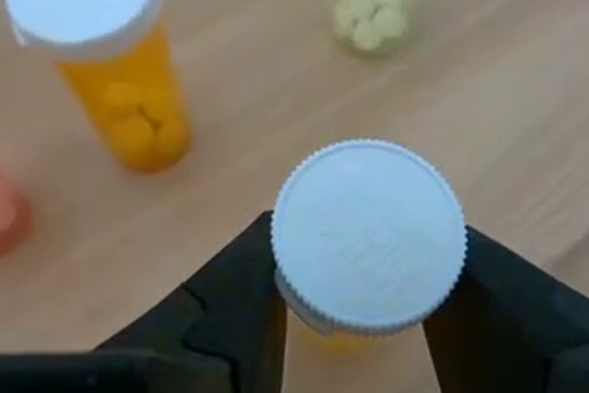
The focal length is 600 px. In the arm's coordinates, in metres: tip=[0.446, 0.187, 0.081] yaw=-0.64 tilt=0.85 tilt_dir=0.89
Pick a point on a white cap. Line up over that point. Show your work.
White cap: pixel (367, 213)
Where the gripper would land: (348, 238)
Gap right in the picture ≈ -0.001 m
Gap up in the picture ≈ -0.006 m (measured parallel to the ground, though from here the point appears above the landing spot)
Picture right, in the arm's axes = (cos(yaw), sin(yaw)) = (cos(-0.64), sin(-0.64)) = (0.802, -0.597)
Picture up, in the arm's axes = (-sin(yaw), cos(yaw)) = (0.597, 0.802)
Move = gap right × picture right + gap up × picture up = -0.001 × (0.802, -0.597) + (-0.006) × (0.597, 0.802) = (-0.004, -0.004) m
New position = tip + move = (0.446, 0.187) + (-0.004, -0.004) = (0.442, 0.183) m
Distance to move = √((-0.004)² + (-0.004)²) = 0.006 m
Lined up to begin with (within 0.02 m)? 0.006 < 0.02, so yes
